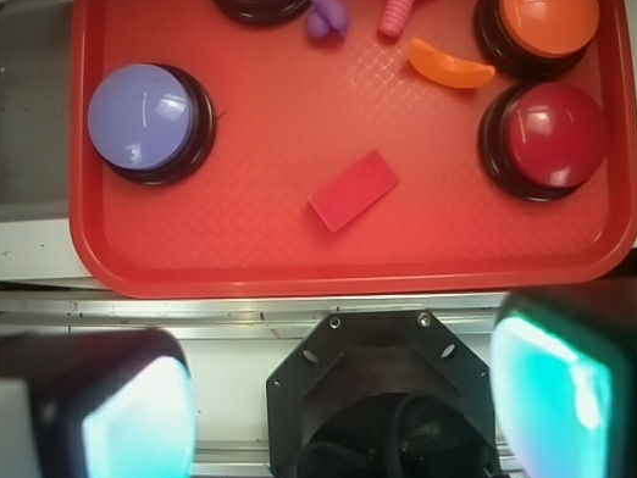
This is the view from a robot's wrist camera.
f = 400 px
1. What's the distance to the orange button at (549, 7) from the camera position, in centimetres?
~26.0 cm.
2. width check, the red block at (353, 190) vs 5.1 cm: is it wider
Nope.
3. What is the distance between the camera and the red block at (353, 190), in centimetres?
~28.0 cm.
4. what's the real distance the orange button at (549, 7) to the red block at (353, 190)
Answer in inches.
~7.1 in.
